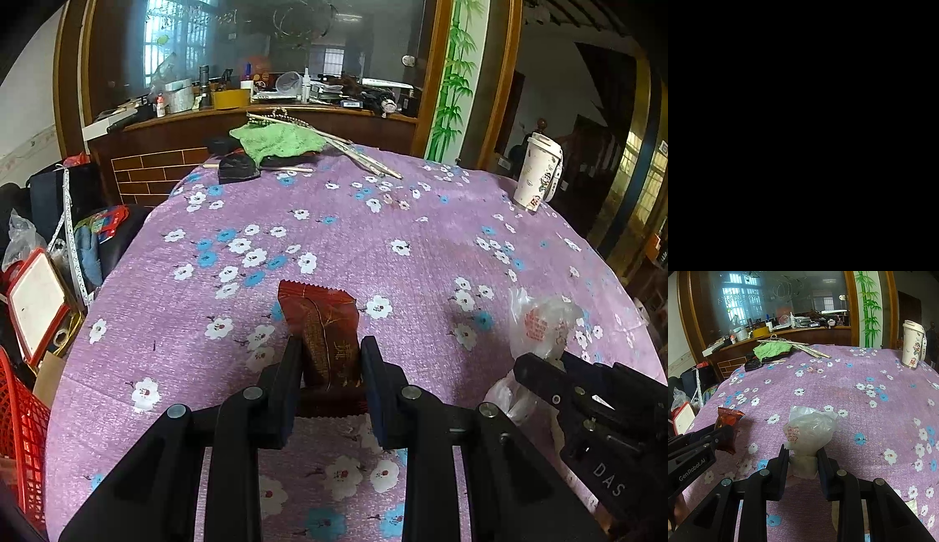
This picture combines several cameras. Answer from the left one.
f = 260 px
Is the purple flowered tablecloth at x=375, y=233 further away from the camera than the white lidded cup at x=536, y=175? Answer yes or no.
no
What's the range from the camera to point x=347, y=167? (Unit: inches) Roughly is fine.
17
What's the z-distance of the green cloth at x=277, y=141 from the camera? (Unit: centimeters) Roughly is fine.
39
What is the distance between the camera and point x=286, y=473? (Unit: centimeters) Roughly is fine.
11
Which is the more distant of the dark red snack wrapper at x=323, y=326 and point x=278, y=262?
point x=278, y=262
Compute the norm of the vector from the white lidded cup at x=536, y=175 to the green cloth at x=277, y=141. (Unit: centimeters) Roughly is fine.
55
